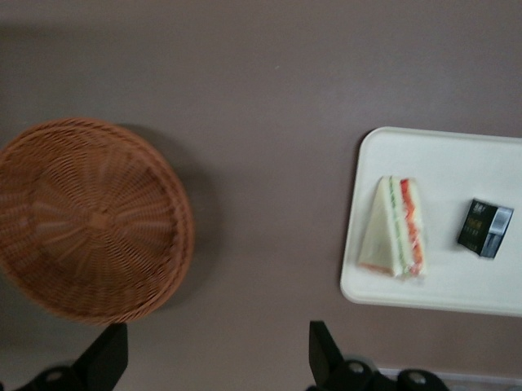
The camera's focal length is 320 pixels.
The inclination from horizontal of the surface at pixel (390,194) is 31°.
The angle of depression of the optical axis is 79°.
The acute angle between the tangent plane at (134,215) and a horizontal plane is 4°.
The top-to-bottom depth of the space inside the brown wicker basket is 5 cm.
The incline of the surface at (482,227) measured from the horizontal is 88°.
